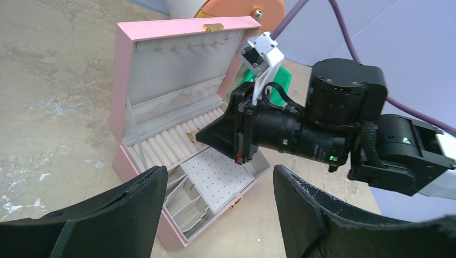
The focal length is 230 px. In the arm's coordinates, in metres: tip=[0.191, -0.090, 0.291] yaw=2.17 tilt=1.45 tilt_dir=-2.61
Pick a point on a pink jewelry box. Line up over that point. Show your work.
Pink jewelry box: pixel (178, 63)
Where the gripper would land: (129, 237)
Error right in the image ≈ -0.020 m, ignoring height (the point only appears right of the landing spot because of the viewpoint)
Error up in the image ≈ 0.193 m
Image right, in the arm's axes = (cos(yaw), sin(yaw)) = (cos(2.17), sin(2.17)) = (-0.564, 0.826)
Image up, in the arm's axes = (-sin(yaw), cos(yaw)) = (-0.826, -0.564)
Move = error right * image right + error up * image up = -0.020 * (-0.564, 0.826) + 0.193 * (-0.826, -0.564) = (-0.148, -0.125) m
Target = tip + move = (0.191, -0.090) + (-0.148, -0.125) = (0.043, -0.215) m
Length of the move = sqrt((-0.148)^2 + (-0.125)^2) = 0.194 m
Lined up before the move (within 0.02 m)? 0.194 >= 0.02, so no
